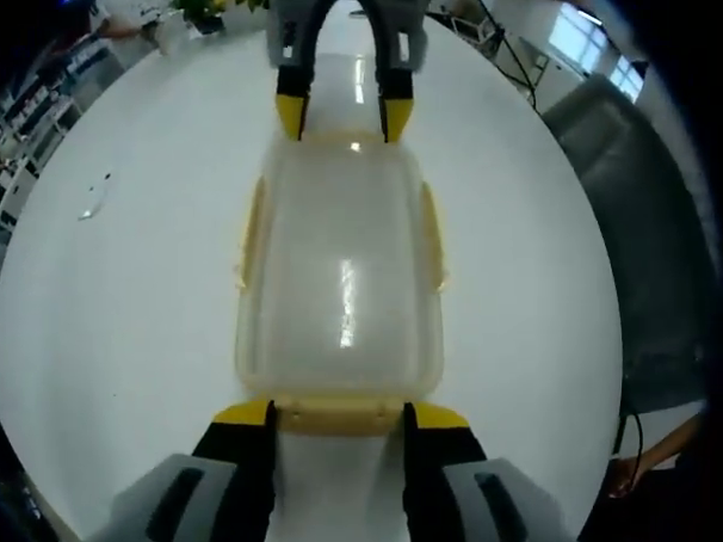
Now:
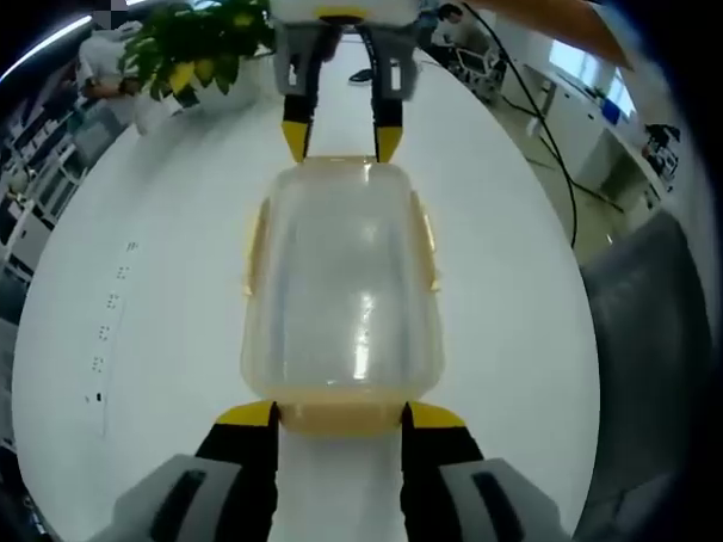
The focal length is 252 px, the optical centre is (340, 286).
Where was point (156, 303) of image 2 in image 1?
[196, 101]
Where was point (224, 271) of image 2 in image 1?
[262, 76]
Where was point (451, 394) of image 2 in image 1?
[443, 121]
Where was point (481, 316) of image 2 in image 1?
[456, 99]
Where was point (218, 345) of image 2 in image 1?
[254, 100]
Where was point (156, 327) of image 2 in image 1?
[193, 110]
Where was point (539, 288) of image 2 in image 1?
[503, 106]
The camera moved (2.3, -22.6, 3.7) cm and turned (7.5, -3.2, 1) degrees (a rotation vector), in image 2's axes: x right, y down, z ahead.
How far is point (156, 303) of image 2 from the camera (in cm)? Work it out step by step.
In image 1: (196, 101)
Lens distortion: too large to triangulate
Depth ≈ 22.4 cm
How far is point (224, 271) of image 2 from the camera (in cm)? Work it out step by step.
In image 1: (262, 76)
Lens distortion: too large to triangulate
Depth ≈ 23.5 cm
